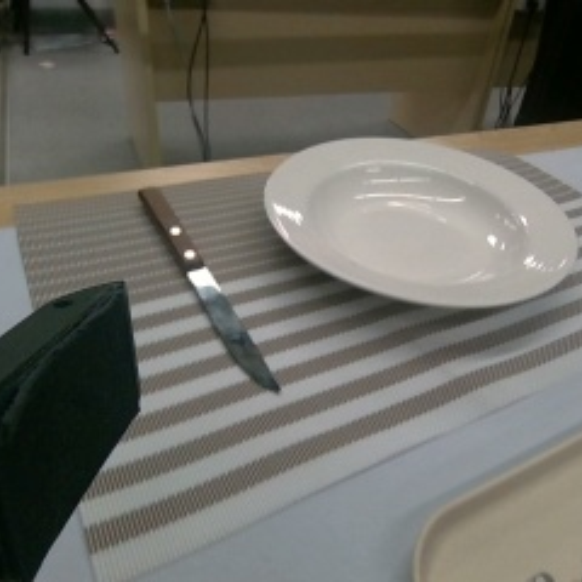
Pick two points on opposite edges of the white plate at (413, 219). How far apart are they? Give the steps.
Physical span ~ 20.6 cm
Edges: (266, 184), (572, 261)
Apparent span = sqrt((572 - 266)**2 + (261 - 184)**2) = 316 px
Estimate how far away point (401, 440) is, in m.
0.253
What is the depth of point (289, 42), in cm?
155.1
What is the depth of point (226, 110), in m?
2.355
